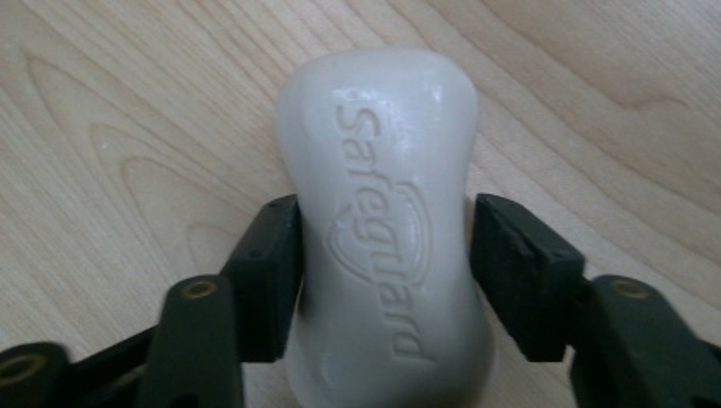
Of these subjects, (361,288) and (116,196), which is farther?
(116,196)

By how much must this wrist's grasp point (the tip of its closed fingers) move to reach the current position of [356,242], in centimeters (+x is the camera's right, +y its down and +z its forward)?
(-1.0, 0.0, -3.4)

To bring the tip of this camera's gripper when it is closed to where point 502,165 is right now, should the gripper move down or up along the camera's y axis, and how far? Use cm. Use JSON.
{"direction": "up", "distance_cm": 2.0}

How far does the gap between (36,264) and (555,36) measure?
17.7cm

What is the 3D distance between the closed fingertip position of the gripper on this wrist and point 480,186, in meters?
0.03

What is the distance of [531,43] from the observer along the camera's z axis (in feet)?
0.37

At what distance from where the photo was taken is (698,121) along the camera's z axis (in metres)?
0.11

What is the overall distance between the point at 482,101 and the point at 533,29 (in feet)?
0.09

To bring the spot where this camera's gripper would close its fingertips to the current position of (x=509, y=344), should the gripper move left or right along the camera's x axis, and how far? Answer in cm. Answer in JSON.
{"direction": "right", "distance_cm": 3.5}

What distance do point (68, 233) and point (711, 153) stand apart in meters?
0.20

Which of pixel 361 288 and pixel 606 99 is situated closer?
pixel 361 288

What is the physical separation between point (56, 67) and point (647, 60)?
7.31 inches

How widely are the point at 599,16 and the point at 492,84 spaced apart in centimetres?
3.9

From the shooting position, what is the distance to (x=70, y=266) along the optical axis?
11.5cm

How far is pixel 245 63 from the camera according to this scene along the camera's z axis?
0.12 m

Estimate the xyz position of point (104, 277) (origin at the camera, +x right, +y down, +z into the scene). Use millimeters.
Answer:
(-79, 23, 114)

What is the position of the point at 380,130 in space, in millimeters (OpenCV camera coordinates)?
(4, -16, 77)

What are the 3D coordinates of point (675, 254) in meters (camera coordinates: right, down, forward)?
(0.094, 0.015, 0.108)

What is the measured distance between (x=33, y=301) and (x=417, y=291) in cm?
12.1

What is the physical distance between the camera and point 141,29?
0.388 ft

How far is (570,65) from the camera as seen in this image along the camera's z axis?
112 millimetres

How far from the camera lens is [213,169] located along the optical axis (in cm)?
11.5

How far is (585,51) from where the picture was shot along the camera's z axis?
112 millimetres

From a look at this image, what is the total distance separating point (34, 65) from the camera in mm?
119

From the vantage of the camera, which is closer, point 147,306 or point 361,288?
point 361,288
